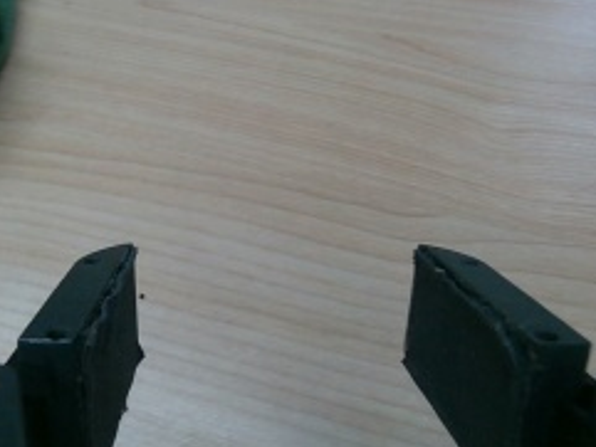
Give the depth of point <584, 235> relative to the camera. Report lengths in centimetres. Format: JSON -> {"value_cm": 17.8}
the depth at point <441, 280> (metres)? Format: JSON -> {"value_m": 0.089}
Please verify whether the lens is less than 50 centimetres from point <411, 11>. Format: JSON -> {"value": true}
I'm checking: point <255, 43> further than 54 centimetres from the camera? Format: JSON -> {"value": false}
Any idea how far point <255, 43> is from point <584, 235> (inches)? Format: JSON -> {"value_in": 5.7}
